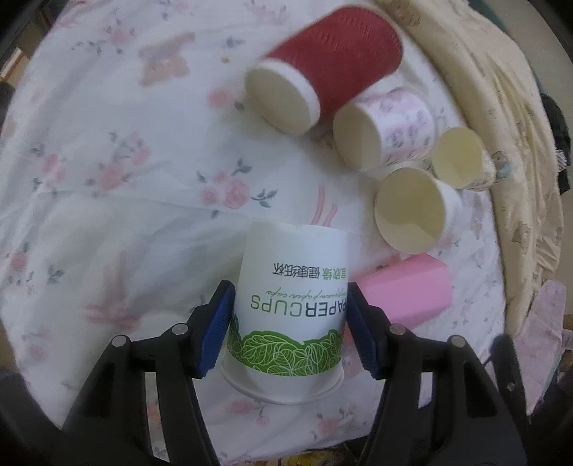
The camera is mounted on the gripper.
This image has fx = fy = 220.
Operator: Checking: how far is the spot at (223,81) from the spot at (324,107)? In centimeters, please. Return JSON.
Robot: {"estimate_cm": 8.6}
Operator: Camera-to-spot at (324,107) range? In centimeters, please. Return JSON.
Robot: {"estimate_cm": 12.3}
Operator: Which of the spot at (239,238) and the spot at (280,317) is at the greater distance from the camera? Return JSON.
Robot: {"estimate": "spot at (239,238)"}
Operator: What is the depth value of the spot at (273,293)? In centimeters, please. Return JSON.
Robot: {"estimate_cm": 9.0}
